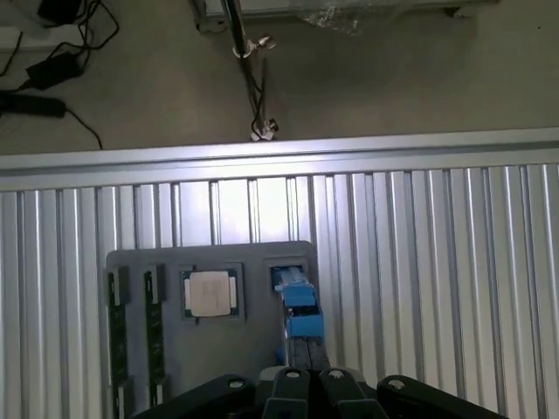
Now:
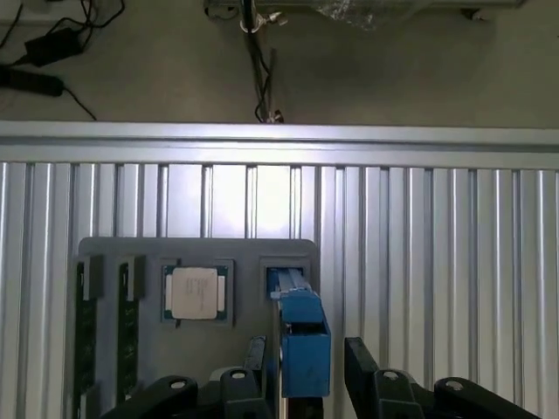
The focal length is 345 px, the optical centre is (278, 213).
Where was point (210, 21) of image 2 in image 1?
[202, 35]
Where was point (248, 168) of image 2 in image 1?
[249, 181]
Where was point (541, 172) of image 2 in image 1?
[506, 168]
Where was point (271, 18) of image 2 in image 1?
[260, 43]
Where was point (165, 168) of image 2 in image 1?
[176, 186]
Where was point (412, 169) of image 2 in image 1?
[393, 173]
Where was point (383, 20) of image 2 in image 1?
[367, 24]
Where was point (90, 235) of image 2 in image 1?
[115, 249]
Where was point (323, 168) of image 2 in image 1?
[315, 177]
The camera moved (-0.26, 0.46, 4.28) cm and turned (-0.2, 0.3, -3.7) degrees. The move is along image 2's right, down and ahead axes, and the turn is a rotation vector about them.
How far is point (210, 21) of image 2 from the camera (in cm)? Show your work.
Same point in image 1: (202, 35)
Lens distortion: small
Corrected for the turn = (202, 35) rotated by (0.2, -0.3, 3.7) degrees = (212, 29)
Parallax in y = 29 - 21 = 8 px, too small to triangulate
Estimated depth ≈ 117.0 cm
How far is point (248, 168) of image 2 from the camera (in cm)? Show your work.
Same point in image 1: (249, 181)
Lens distortion: small
Corrected for the turn = (249, 181) rotated by (0.2, -0.3, 3.7) degrees = (249, 178)
Parallax in y = 178 - 168 = 10 px
Pixels from centre = 178 - 213 = -35 px
Depth = (focal length * move down - pixels from centre * move ahead) / parallax = (345 * 0.46 - (-35) * 4.28) / 10 = (158.7 - (-149.8)) / 10 = 308.5 / 10 = 30.9 cm
